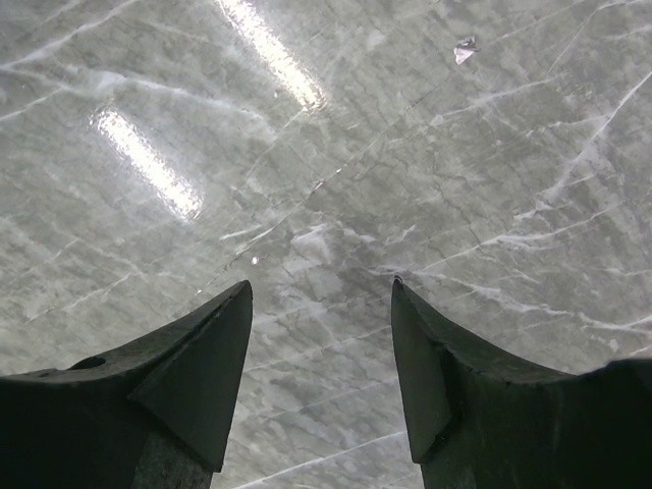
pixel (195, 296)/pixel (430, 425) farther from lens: pixel (195, 296)
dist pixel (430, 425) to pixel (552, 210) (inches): 7
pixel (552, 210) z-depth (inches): 9
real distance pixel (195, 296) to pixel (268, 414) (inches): 3
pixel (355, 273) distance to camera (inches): 9
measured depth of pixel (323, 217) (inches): 9
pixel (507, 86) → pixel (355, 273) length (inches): 5
